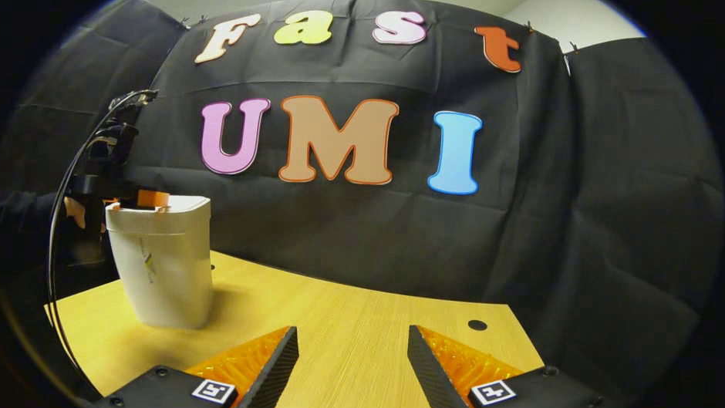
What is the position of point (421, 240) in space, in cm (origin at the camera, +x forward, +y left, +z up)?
(72.3, -17.4, -11.6)

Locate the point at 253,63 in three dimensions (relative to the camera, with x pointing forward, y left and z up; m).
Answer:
(0.733, 0.378, 0.601)

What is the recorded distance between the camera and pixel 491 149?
68.7 centimetres

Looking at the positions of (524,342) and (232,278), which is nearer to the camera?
(524,342)

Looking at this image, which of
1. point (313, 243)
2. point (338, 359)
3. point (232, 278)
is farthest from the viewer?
point (313, 243)

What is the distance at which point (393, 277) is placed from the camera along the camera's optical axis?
73.9cm

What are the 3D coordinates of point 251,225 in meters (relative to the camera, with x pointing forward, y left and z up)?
(0.771, 0.362, -0.071)

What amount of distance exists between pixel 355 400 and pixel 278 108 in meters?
0.863

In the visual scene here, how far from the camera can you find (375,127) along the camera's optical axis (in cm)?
71.3

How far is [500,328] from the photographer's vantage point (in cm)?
48.8

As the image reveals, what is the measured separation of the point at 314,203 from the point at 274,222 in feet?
0.492

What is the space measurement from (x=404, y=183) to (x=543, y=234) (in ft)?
1.656

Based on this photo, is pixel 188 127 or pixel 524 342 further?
pixel 188 127

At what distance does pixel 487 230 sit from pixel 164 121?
1.226m

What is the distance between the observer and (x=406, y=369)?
34.6 centimetres

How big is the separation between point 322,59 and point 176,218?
71.8 centimetres

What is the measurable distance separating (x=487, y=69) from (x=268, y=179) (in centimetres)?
83.7

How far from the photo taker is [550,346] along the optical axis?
567 millimetres

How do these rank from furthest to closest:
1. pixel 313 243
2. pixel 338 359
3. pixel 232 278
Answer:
pixel 313 243, pixel 232 278, pixel 338 359

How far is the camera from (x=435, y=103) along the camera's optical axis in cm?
69.6

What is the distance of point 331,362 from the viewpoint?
0.347 m

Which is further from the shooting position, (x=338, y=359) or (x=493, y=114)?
(x=493, y=114)

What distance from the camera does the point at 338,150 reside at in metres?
0.726
